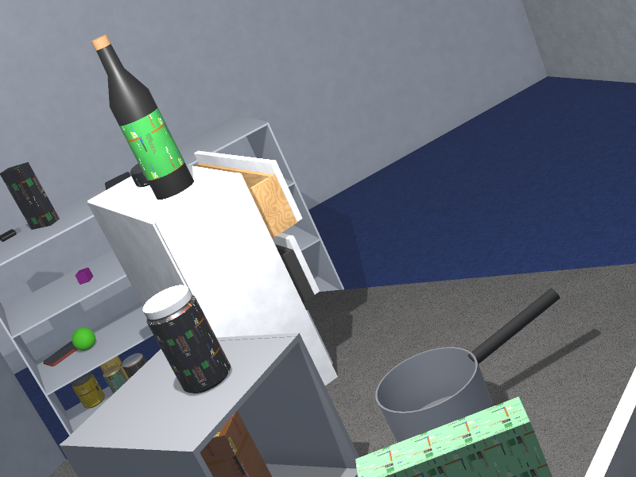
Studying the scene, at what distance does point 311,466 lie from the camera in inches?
63.50

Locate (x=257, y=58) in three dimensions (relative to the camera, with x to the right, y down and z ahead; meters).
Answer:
(-0.290, -0.871, 4.753)

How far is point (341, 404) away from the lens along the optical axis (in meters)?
1.769

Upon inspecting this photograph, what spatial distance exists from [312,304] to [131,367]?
2.685 ft

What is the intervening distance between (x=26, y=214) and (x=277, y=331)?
4.011 feet

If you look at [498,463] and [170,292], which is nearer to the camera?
[498,463]

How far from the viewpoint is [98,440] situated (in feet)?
4.675

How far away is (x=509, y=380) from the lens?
5.305 ft

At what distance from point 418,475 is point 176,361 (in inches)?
15.22

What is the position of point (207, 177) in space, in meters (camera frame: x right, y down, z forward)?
(-0.200, -0.110, 1.785)

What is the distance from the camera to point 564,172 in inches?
160.81

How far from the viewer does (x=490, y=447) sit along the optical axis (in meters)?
1.231

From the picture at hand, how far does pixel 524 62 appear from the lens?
529.9 cm

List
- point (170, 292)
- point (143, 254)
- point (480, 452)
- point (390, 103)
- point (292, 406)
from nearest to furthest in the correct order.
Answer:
point (480, 452), point (170, 292), point (292, 406), point (143, 254), point (390, 103)

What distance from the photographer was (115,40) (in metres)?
4.492

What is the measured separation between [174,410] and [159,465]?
0.305 feet

